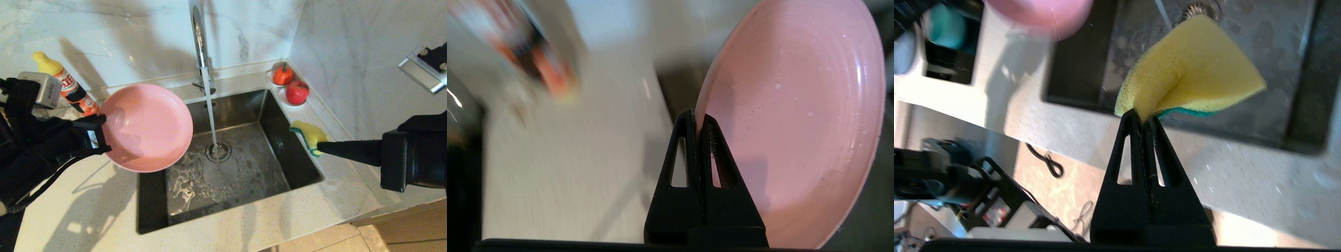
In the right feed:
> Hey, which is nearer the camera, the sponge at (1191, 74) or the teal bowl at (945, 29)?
sponge
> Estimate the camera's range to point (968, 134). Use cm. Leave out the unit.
224.6
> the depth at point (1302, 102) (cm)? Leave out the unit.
41.4
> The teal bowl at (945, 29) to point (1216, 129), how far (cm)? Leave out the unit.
77.3
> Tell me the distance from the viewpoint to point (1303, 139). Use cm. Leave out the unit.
36.1
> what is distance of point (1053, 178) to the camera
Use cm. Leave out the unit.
164.8
